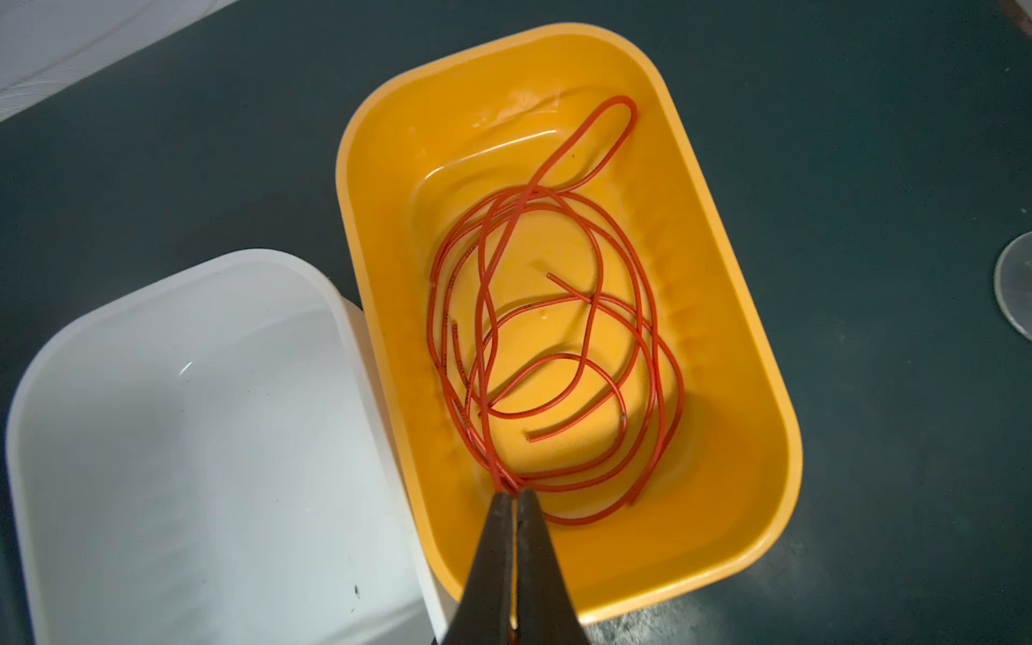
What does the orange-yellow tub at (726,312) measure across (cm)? That'd be about 16 cm.
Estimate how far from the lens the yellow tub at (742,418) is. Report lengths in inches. The camera is 7 in from the yellow tub at (742,418).
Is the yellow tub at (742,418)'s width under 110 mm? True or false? false
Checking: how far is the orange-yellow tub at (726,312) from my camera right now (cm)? I'd estimate 16 cm.
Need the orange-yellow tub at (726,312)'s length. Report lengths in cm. 24 cm or so.
